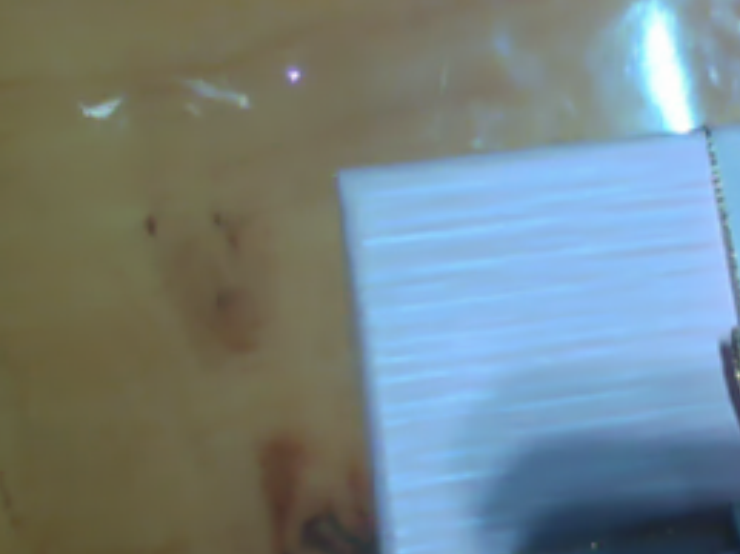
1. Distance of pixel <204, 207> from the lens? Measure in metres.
About 0.384 m from the camera.
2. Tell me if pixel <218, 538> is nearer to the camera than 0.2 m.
No
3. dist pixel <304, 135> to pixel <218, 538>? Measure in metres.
Straight line: 0.118 m.
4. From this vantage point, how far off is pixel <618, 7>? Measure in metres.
Pixel <618, 7> sits about 0.362 m away.
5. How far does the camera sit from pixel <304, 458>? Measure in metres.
About 0.380 m from the camera.
